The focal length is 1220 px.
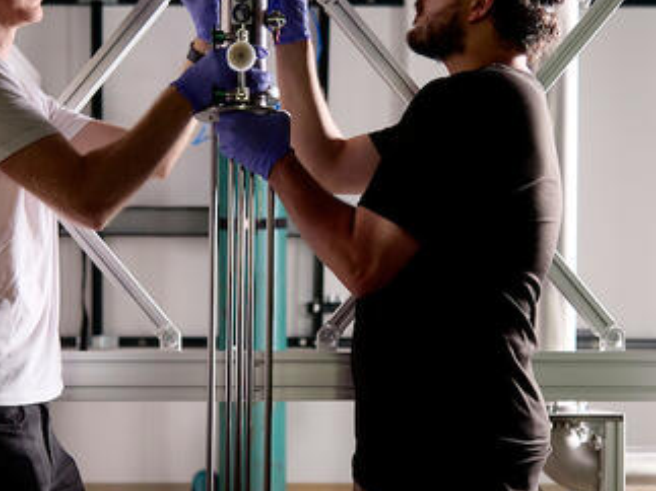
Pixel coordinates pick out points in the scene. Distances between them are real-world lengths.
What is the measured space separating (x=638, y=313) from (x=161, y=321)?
11.1ft

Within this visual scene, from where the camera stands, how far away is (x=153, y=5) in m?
3.19

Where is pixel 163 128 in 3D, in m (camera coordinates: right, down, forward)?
(-0.31, -0.22, 2.29)

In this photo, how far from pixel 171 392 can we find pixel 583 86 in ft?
11.4

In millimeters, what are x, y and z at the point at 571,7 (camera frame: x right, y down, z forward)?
(770, -757, 3978)

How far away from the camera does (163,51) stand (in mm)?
5634

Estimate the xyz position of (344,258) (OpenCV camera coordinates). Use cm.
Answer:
(3, 3, 238)

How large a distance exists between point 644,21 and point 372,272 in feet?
13.2

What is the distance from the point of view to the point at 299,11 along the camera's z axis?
2.66 meters

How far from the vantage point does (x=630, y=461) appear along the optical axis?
4.31m

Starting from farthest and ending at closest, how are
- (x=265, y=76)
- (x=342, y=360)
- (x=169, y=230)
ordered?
(x=169, y=230) > (x=342, y=360) > (x=265, y=76)

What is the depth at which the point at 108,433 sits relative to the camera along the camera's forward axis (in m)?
5.63

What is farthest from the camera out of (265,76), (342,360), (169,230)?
(169,230)

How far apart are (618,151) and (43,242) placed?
13.0 ft

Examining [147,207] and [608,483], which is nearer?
[608,483]

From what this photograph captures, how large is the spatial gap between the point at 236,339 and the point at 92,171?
0.65 meters

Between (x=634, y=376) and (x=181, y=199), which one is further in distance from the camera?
(x=181, y=199)

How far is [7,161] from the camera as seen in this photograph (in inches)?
88.9

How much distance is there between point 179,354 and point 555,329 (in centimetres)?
148

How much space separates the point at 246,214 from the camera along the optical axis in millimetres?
2621

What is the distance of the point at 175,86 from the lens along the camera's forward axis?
7.58 feet

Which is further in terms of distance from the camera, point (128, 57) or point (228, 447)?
point (128, 57)

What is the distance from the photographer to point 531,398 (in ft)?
8.05
